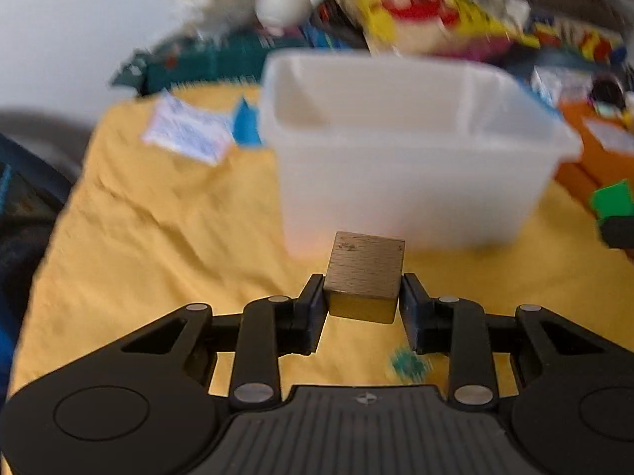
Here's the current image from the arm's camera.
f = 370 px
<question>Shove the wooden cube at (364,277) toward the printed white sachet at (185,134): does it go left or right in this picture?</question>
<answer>Left.</answer>
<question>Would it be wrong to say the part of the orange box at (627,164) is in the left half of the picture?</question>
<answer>Yes.</answer>
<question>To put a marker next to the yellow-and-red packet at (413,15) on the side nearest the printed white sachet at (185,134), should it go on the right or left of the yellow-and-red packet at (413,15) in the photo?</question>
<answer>Left.</answer>
